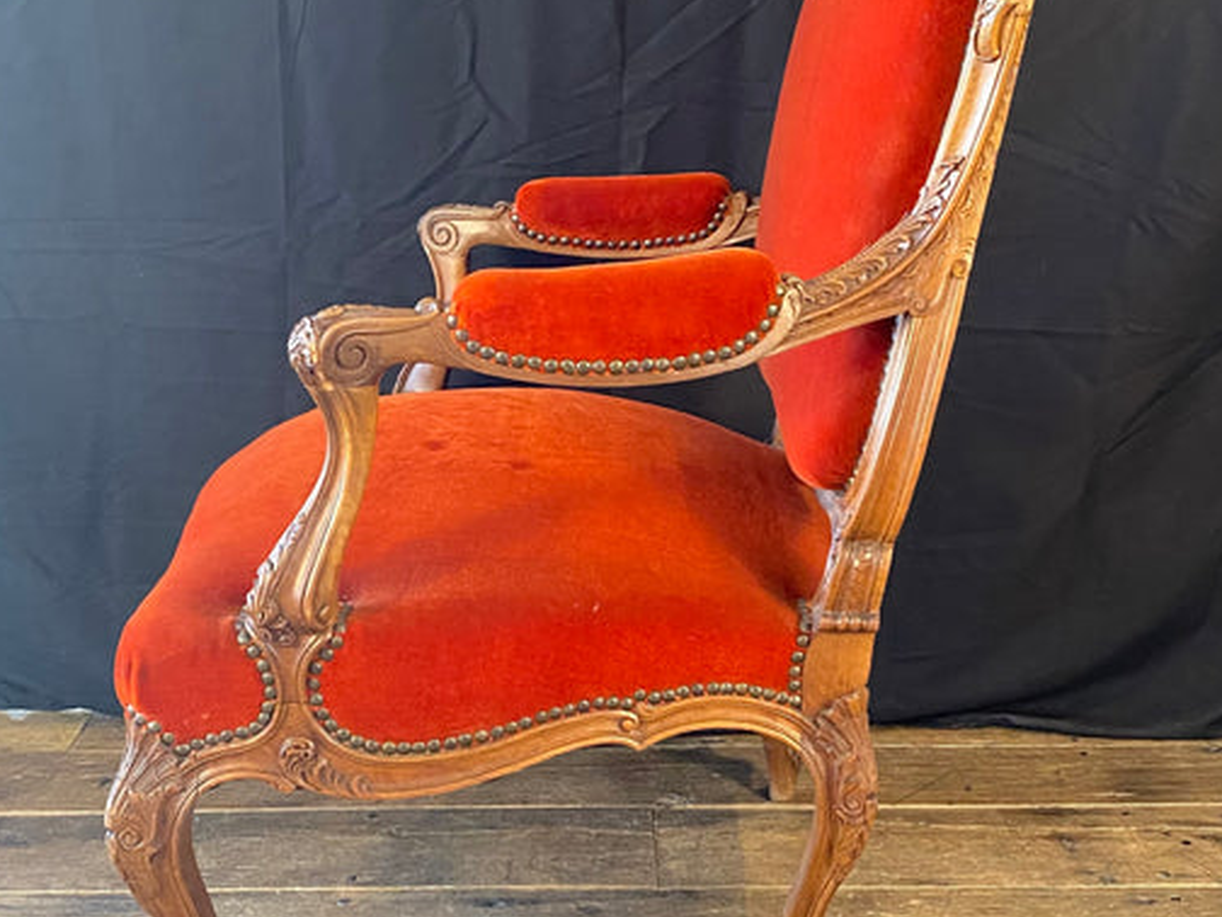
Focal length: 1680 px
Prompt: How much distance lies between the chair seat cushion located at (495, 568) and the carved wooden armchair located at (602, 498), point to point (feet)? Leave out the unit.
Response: 0.4

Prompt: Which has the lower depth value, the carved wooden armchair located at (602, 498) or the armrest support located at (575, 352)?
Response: armrest support

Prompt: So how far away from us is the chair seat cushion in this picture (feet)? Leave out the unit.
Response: 4.1

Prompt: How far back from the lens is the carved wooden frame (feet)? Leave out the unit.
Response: 4.2

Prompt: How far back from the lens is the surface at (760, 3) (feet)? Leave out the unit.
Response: 5.7

